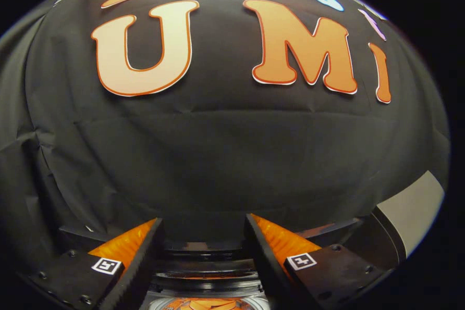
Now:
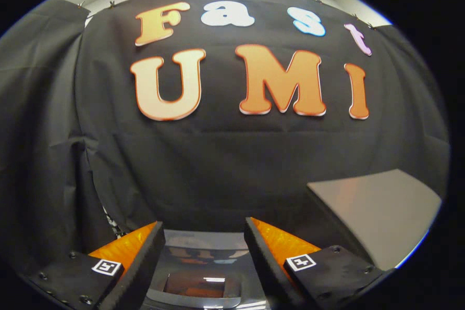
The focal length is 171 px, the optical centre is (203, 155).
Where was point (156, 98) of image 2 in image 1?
[124, 66]
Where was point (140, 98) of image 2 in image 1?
[102, 70]
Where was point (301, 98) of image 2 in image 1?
[332, 70]
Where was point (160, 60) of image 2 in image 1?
[131, 18]
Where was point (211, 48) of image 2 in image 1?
[208, 0]
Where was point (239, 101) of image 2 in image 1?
[251, 66]
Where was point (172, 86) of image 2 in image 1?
[147, 48]
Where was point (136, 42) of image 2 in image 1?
[102, 6]
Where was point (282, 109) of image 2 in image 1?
[310, 81]
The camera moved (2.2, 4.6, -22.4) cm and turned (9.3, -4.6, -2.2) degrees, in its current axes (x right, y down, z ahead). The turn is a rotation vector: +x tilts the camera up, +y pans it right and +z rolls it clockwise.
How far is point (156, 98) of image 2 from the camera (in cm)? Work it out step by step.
In image 1: (124, 66)
Lens distortion: too large to triangulate
Depth ≈ 65.5 cm
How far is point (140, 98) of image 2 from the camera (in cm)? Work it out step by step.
In image 1: (102, 70)
Lens distortion: too large to triangulate
Depth ≈ 66.6 cm
